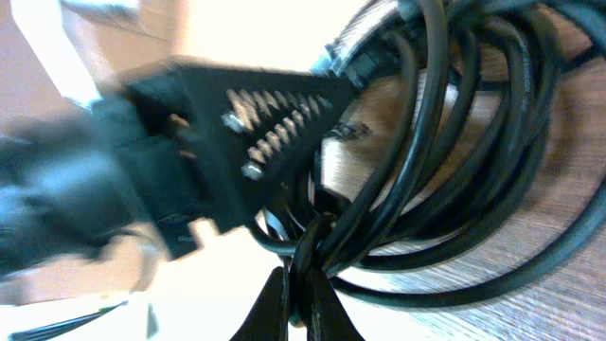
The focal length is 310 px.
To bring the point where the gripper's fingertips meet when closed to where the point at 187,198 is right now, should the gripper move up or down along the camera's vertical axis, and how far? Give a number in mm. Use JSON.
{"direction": "up", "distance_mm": 25}

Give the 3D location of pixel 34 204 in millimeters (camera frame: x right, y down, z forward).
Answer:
(-97, 13, 111)

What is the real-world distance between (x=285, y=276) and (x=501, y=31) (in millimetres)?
112

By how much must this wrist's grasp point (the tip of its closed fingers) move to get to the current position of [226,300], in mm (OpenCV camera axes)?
(-90, 126, 281)

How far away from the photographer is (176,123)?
0.11 m

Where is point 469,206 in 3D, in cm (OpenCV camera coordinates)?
(6.3, 1.4, 11.4)

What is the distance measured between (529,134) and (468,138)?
0.03m

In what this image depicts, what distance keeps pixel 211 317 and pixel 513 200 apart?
1.378ft

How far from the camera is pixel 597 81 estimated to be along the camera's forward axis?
9.7 cm

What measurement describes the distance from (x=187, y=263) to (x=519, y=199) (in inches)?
22.21

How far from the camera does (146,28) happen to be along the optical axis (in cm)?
73.1

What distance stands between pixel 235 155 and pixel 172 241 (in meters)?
0.04

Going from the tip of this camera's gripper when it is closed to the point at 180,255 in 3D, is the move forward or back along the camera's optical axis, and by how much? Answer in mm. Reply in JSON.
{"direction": "forward", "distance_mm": 18}

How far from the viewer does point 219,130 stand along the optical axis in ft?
0.35

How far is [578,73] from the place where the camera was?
10.1 centimetres

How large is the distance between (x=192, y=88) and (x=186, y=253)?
6.0cm

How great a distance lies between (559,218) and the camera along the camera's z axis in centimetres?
10.4

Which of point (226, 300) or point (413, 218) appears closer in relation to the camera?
point (413, 218)

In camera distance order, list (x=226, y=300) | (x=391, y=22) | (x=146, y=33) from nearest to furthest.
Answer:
(x=391, y=22), (x=226, y=300), (x=146, y=33)

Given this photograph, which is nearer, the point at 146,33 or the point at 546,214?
the point at 546,214

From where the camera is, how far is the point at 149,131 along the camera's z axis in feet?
0.35

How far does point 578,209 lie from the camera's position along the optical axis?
10.0cm

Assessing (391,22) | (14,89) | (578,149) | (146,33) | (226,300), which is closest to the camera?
(578,149)

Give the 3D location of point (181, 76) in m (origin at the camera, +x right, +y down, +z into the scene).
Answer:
(-0.039, -0.031, 0.101)

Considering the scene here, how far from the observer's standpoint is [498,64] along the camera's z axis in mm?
122

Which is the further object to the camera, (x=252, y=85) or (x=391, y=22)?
(x=391, y=22)

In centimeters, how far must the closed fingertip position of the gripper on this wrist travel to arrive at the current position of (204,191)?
4.6
